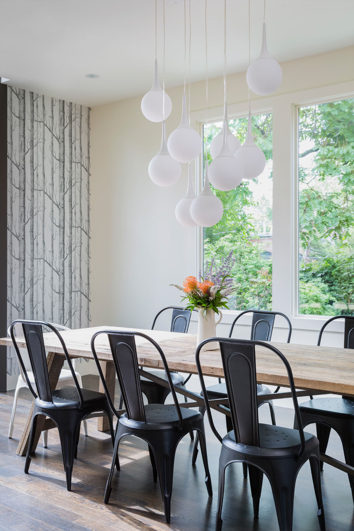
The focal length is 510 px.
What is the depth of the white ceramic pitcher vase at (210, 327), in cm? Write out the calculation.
Endpoints: (210, 309), (207, 350)
True size ≈ 22.9 cm
Size in the image = √((210 − 207)² + (350 − 309)²) = 41 px
Depth = focal length × true size ÷ size in the image = 510 × 22.9 ÷ 41 = 284.9 cm
